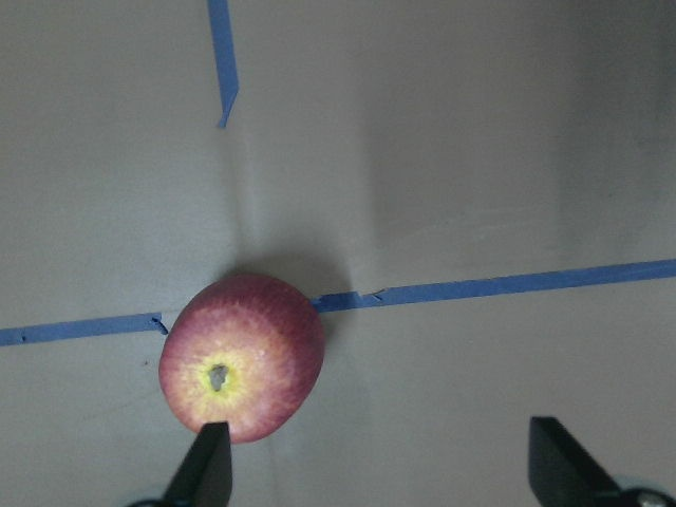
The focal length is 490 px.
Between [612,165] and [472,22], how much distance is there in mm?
102

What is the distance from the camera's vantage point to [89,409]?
286mm

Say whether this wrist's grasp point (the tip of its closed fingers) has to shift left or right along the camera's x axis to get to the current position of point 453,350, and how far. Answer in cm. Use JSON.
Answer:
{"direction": "right", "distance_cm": 5.2}

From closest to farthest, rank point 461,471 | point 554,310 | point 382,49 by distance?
point 382,49 → point 554,310 → point 461,471

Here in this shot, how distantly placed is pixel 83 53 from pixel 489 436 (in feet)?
0.989

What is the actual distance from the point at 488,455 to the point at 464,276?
0.110 metres

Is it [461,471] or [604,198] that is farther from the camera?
[461,471]

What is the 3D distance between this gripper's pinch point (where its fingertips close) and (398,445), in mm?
140

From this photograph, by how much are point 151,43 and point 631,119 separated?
0.802ft

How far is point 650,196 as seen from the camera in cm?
25.6

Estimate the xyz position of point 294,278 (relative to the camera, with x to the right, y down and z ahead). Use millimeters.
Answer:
(-25, 14, 268)

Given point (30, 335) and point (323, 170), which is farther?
point (30, 335)

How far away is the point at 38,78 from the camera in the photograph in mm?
249

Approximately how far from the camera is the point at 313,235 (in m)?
0.263

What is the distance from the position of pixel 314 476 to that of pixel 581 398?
16.1 centimetres

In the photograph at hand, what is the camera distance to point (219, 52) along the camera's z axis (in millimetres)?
245

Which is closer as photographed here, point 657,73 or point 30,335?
point 657,73

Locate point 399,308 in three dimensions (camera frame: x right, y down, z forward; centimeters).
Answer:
(3.3, 3.0, 27.0)

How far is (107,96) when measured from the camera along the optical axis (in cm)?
25.0

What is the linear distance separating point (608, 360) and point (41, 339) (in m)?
0.319

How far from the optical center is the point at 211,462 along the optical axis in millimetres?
125

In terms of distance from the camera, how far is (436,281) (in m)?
0.266

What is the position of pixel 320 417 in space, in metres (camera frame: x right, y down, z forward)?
(-0.011, 0.095, 0.284)

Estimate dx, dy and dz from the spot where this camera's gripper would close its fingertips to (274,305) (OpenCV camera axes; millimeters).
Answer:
(-42, -34, 61)

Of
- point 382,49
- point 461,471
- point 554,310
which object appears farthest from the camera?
point 461,471

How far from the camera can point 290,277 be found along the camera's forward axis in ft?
0.879

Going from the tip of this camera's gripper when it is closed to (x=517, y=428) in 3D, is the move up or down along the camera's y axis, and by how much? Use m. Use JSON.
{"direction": "down", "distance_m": 0.043}
